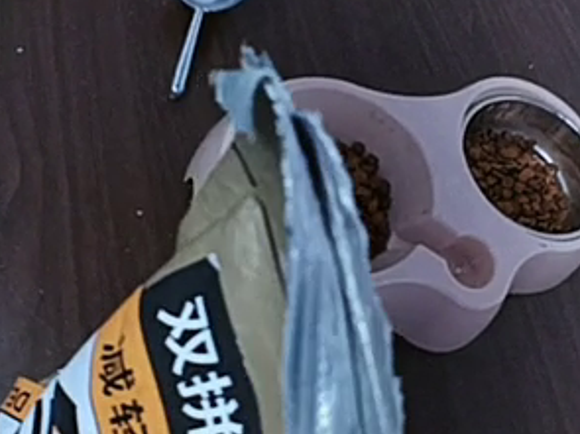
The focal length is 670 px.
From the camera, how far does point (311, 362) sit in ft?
0.261

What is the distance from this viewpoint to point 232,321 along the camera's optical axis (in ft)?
0.329

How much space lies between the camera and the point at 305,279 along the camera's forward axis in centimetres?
8.3

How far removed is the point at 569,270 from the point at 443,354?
0.375 feet

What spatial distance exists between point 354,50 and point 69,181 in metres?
0.234

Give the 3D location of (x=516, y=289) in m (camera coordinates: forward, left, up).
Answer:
(0.437, -0.154, -0.049)

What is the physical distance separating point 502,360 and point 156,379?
35.7cm

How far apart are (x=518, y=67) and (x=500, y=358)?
0.858 feet

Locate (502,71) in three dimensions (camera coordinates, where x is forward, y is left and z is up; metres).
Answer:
(0.535, -0.177, 0.125)

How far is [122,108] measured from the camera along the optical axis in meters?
0.417

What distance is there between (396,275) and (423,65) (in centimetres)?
21.4

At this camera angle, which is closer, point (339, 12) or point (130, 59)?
point (130, 59)

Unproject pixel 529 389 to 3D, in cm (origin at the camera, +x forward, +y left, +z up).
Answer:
(41.7, -16.0, -11.6)

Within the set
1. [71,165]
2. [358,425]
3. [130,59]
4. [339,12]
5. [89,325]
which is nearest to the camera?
[358,425]

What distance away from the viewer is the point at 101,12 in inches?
17.41

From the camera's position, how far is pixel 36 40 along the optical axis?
41.9 centimetres

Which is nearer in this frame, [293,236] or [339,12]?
[293,236]

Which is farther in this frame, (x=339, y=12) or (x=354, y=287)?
(x=339, y=12)

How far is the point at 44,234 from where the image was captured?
14.55 inches

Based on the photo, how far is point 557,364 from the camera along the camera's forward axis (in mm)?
431

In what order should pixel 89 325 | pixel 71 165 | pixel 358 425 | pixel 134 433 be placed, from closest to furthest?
pixel 358 425 < pixel 134 433 < pixel 89 325 < pixel 71 165

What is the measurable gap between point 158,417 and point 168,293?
0.022 m

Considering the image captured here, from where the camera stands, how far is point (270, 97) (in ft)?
0.310
